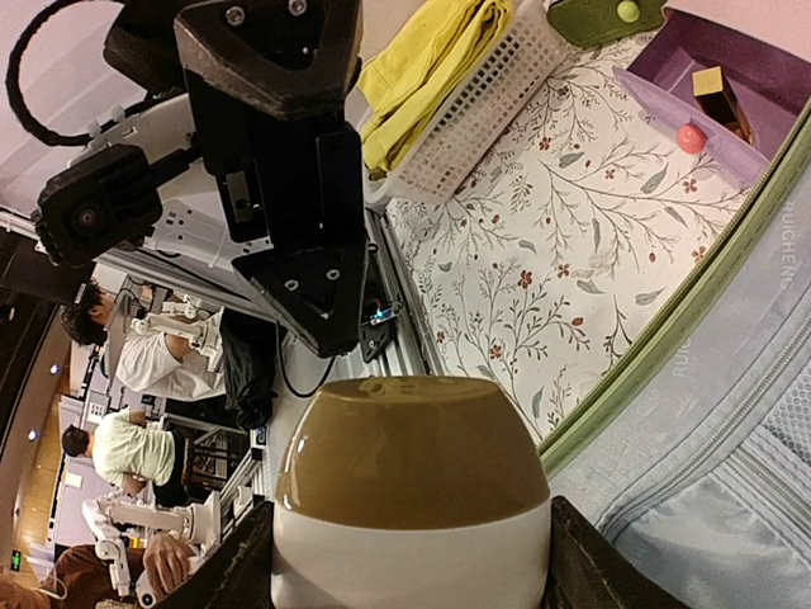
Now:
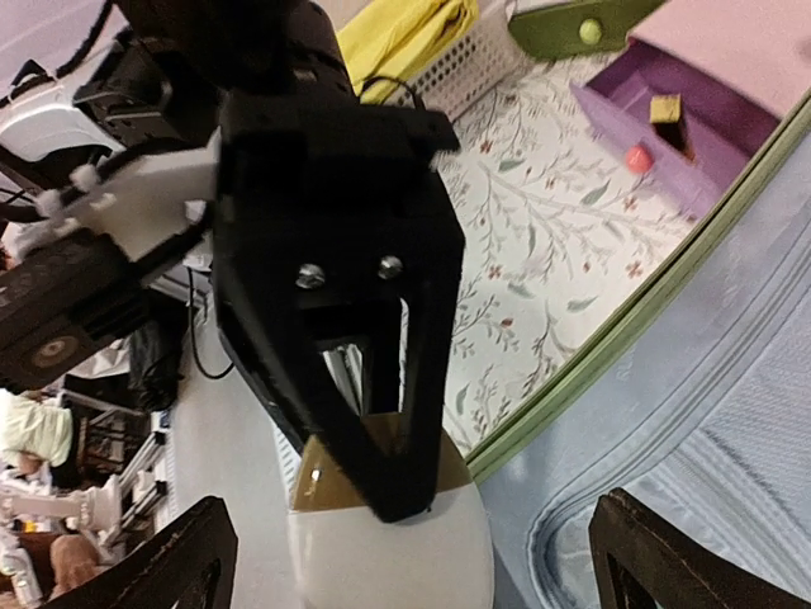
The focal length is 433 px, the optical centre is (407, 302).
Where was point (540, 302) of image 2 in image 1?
[609, 298]
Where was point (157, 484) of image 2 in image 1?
[254, 497]
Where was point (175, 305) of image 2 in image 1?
[263, 326]
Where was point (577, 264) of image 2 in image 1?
[642, 255]
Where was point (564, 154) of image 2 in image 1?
[620, 141]
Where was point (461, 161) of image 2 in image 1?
[523, 161]
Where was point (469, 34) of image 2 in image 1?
[509, 33]
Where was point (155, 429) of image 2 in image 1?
[252, 446]
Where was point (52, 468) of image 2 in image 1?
[156, 488]
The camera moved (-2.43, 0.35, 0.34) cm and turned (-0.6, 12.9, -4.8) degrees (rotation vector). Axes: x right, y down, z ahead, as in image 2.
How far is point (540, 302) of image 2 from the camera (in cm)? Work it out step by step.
Match in image 1: (609, 298)
Lens distortion: too large to triangulate
Depth by eye ≈ 35.7 cm
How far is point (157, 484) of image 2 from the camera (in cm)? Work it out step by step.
Match in image 1: (254, 497)
Lens distortion: too large to triangulate
Depth by eye ≈ 69.3 cm
